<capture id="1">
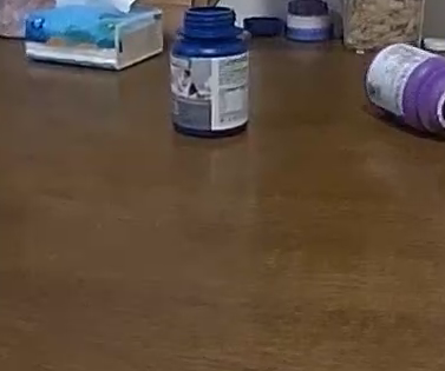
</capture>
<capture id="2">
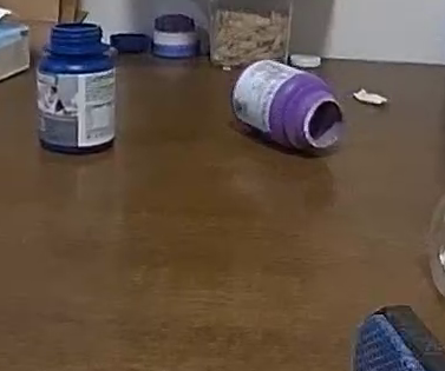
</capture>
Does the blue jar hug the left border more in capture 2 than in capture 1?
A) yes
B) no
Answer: A) yes
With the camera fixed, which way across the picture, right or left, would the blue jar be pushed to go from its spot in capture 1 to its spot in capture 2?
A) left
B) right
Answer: A) left
